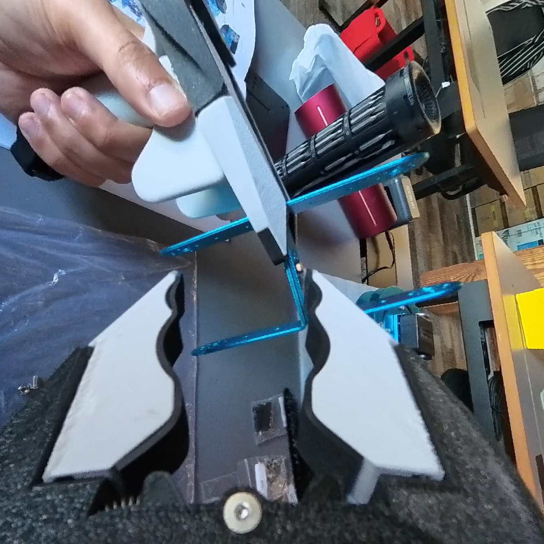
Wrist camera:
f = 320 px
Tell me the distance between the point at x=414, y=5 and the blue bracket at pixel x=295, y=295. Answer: About 4.891 metres.
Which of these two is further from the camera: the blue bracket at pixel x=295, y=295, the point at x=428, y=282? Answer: The point at x=428, y=282 sits farther back.
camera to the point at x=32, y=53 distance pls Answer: 0.157 metres or so.
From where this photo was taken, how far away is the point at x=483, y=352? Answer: Its depth is about 1.104 metres.
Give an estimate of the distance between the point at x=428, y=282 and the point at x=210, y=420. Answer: Roughly 2.620 metres in a straight line.
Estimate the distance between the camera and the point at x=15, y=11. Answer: The point at x=15, y=11 sits about 0.147 metres away.
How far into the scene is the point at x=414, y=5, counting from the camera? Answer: Maybe 3.897 metres.
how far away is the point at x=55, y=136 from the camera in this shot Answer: It's about 0.165 metres away.
